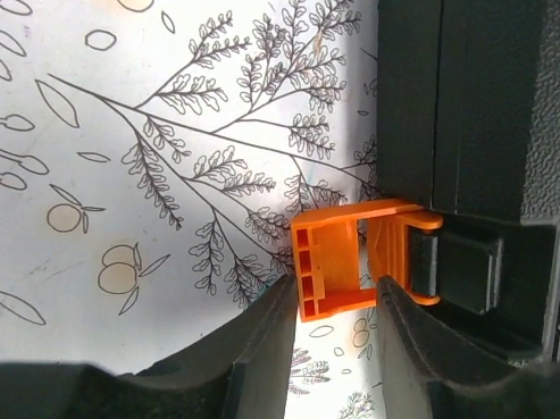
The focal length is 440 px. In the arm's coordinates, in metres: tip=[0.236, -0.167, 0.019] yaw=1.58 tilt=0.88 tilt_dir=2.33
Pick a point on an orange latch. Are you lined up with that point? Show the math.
Orange latch: at (333, 262)
Going straight down, the gripper lands at: (331, 282)
Gap right in the image ≈ 0.002 m
Gap up in the image ≈ 0.006 m
Image right, in the arm's axes = (cos(yaw), sin(yaw)) = (cos(1.58), sin(1.58)) = (-0.009, 1.000)
Image up, in the arm's axes = (-sin(yaw), cos(yaw)) = (-1.000, -0.009)
Move = gap right * image right + gap up * image up = 0.002 * (-0.009, 1.000) + 0.006 * (-1.000, -0.009) = (-0.006, 0.002) m
New position = tip + move = (0.236, -0.167) + (-0.006, 0.002) = (0.230, -0.165) m
Length of the move = sqrt((-0.006)^2 + 0.002^2) = 0.006 m
Lined up (within 0.02 m)? 0.006 < 0.02, so yes
